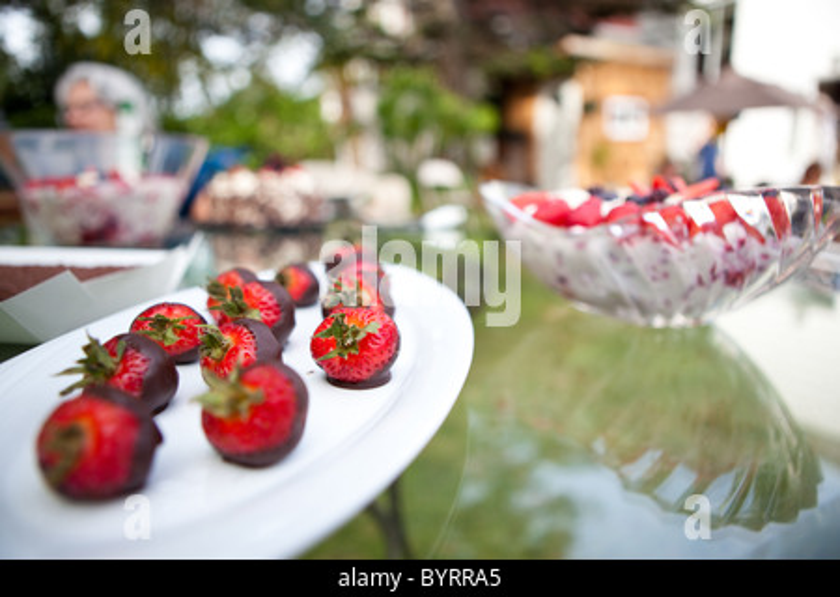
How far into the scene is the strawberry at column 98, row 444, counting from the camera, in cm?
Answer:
Approximately 19.0 cm.
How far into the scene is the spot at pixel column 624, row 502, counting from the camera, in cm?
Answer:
Approximately 26.8 cm.
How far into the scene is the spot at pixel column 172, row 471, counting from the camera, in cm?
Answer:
Approximately 20.4 cm.
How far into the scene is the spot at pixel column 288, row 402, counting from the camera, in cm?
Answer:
Approximately 21.2 cm.
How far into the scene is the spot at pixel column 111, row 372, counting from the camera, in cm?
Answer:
Approximately 22.8 cm.
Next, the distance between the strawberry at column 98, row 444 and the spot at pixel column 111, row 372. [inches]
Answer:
Approximately 1.7 in.
